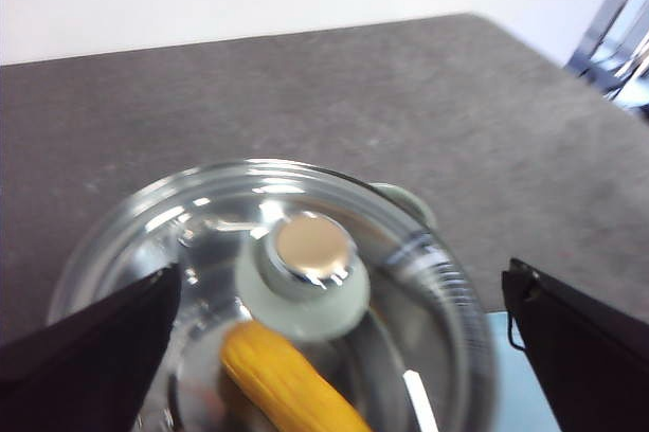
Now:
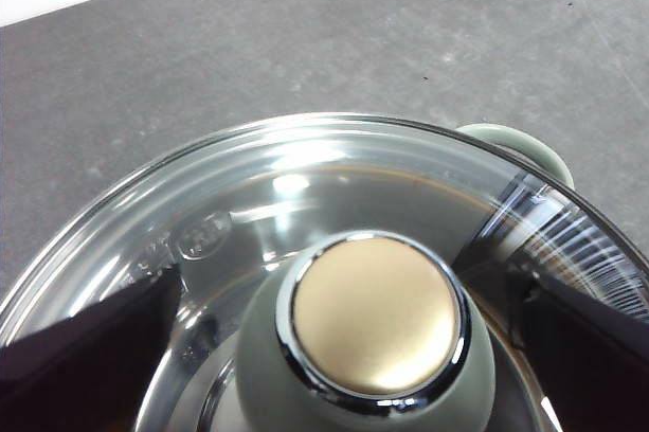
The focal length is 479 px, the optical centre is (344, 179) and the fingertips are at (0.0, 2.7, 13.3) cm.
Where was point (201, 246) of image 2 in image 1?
[194, 238]
